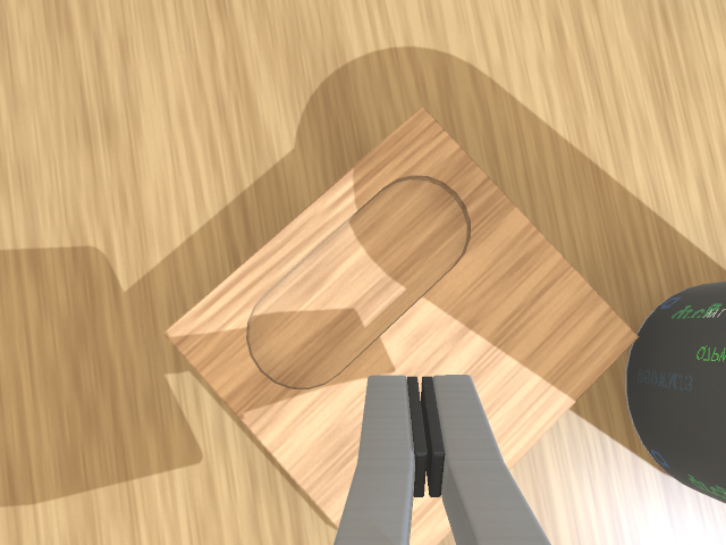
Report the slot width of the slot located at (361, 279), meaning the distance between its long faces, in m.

0.03

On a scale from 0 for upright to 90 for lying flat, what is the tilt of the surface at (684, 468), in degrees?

1

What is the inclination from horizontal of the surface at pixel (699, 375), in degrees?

90

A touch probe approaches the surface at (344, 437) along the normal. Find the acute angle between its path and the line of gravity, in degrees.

0

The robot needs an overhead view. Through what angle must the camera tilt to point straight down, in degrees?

8

